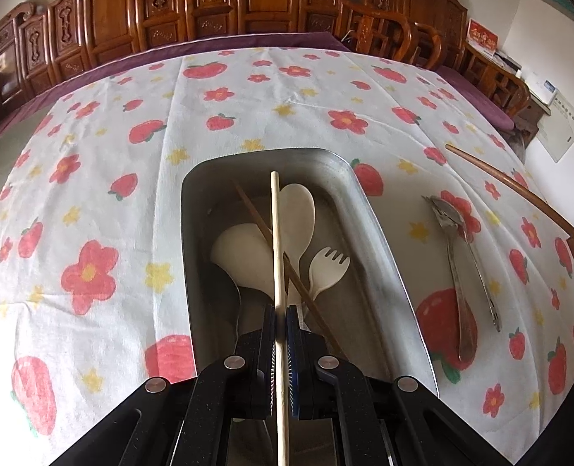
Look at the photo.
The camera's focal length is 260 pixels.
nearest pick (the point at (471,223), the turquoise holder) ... not visible
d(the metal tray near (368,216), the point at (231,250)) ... 96 mm
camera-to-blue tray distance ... blue tray not found
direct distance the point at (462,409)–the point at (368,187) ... 232 mm
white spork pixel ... (327,266)
